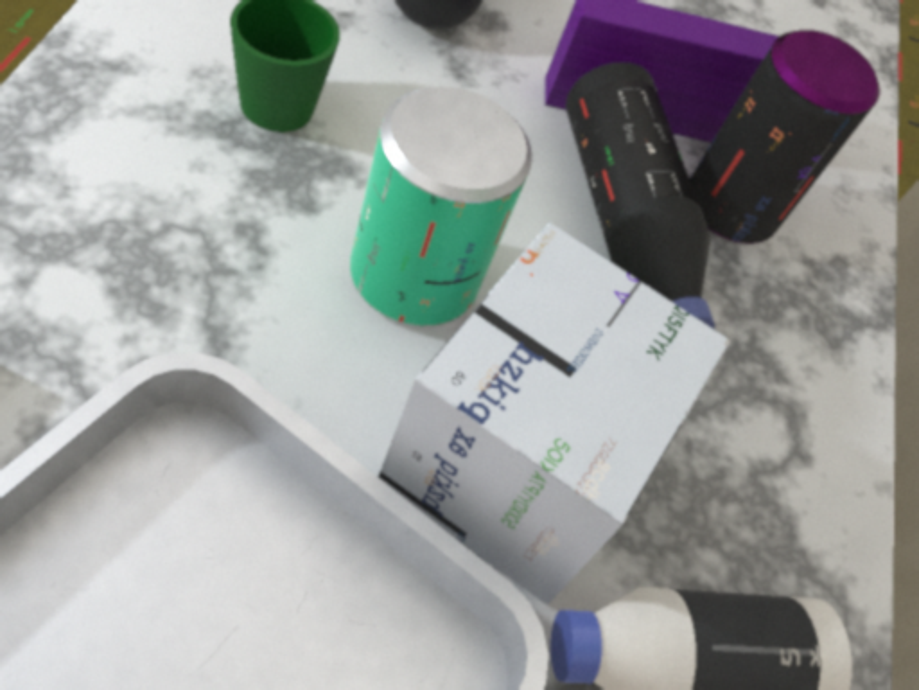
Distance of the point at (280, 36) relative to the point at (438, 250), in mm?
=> 201
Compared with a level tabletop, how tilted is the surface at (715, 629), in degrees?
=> 4
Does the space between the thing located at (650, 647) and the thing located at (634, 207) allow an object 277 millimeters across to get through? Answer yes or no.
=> No
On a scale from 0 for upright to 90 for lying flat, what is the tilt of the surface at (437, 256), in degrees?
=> 0
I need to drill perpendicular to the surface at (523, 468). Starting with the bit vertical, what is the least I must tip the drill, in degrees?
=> 89
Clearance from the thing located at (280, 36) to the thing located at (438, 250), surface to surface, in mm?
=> 77
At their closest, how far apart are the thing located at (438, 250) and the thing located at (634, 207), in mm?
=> 75
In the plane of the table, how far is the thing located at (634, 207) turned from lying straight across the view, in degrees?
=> 81
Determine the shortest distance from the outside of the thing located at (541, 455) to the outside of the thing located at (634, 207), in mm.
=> 44
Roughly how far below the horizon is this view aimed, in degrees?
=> 54
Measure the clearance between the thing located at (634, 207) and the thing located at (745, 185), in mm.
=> 19
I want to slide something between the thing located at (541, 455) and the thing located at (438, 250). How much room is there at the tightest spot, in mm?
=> 20
